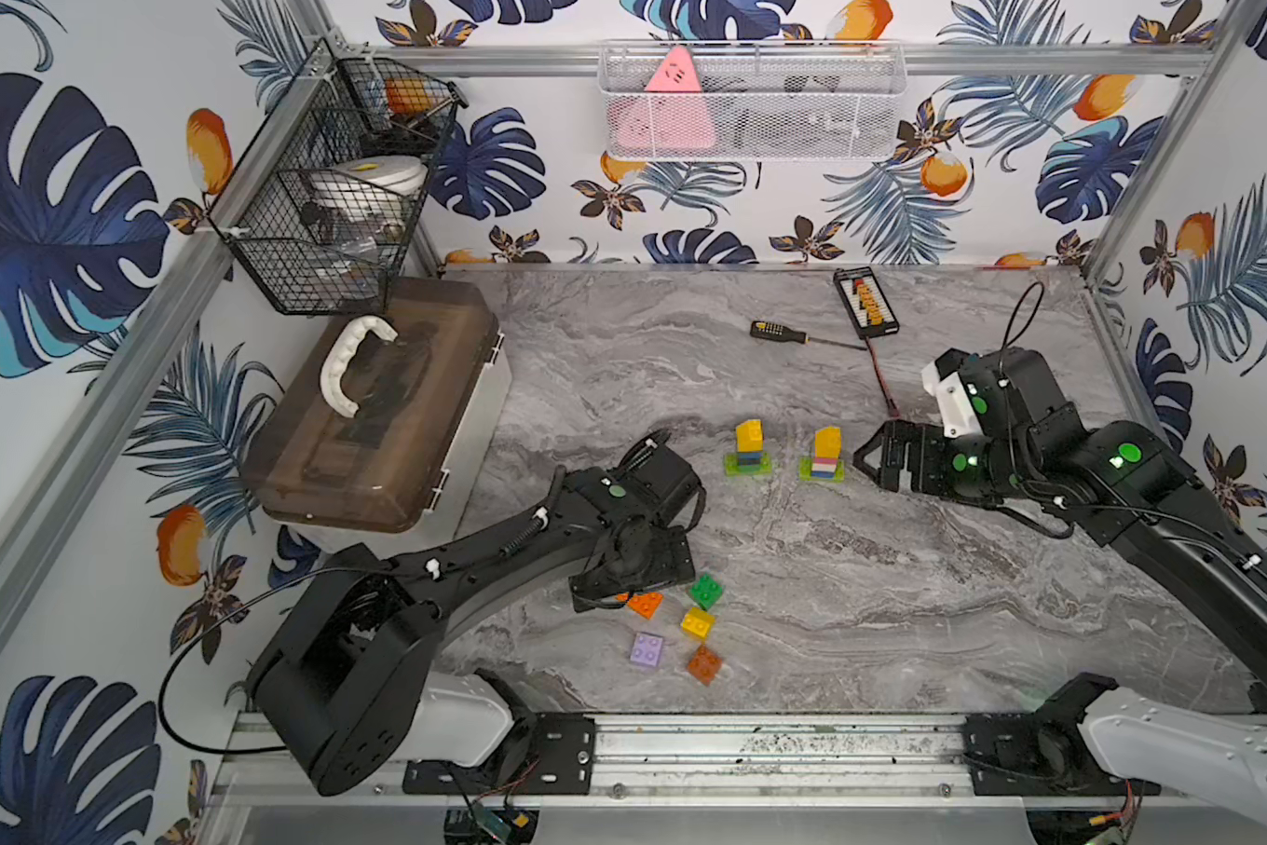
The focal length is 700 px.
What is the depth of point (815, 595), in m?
0.88
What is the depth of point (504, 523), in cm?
54.7
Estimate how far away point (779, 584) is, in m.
0.89
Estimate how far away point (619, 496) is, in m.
0.63
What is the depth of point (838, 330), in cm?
115.5
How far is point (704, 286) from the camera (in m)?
1.21
